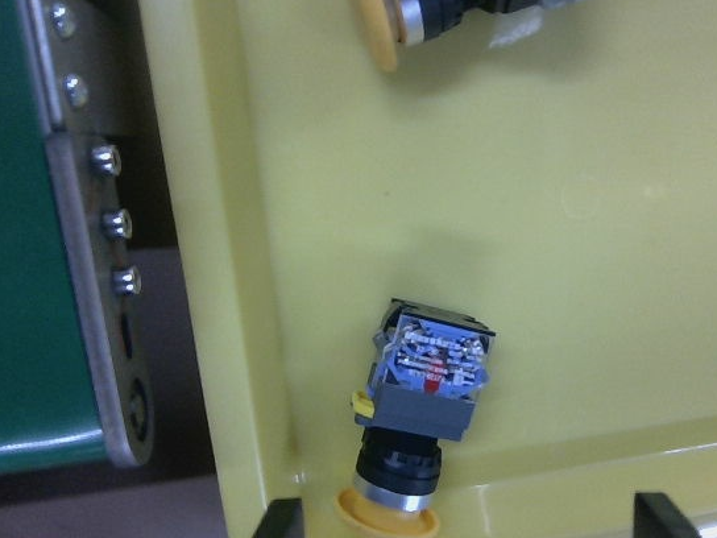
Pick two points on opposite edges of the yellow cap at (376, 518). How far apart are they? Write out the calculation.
Actual span ≈ 3.7 cm
Opposite edges: (336, 508), (435, 534)
Span in the image = sqrt((435 - 336)^2 + (534 - 508)^2) = 102 px
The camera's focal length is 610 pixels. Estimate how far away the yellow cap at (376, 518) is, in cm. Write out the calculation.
Depth = focal length * actual span / span in the image = 610 * 3.7 / 102 = 22.1 cm
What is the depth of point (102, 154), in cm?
14.1
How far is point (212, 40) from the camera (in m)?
0.178
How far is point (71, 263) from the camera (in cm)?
13.6
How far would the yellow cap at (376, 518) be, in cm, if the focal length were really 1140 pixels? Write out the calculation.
Depth = focal length * actual span / span in the image = 1140 * 3.7 / 102 = 41.4 cm
